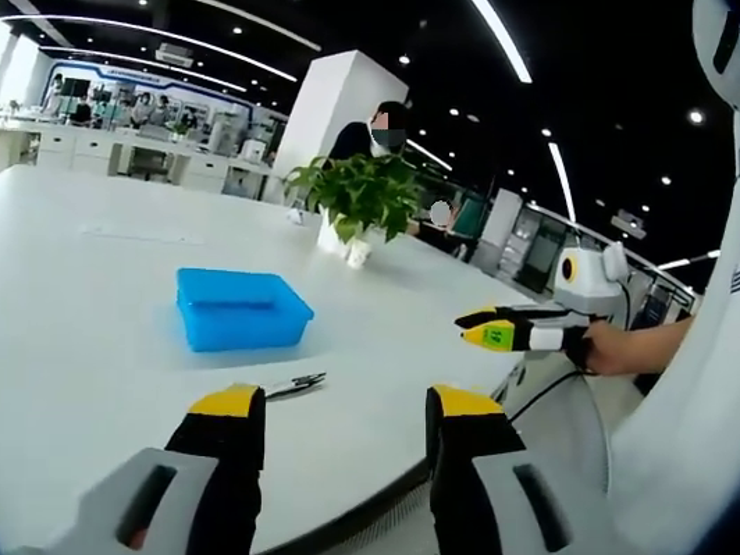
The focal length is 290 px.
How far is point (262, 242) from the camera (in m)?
0.763
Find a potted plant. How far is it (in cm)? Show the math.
Location: (363, 194)
Edges: (324, 218), (411, 168)
Size in the image = sqrt((411 - 324)**2 + (218 - 168)**2) = 100 px
Real size ~ 29.2 cm
Distance = focal length * real size / size in the image = 290 * 29.2 / 100 = 84.7 cm
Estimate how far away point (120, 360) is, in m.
0.227
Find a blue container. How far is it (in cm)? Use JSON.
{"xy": [256, 324], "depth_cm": 33.9}
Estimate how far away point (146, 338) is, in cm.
27.8
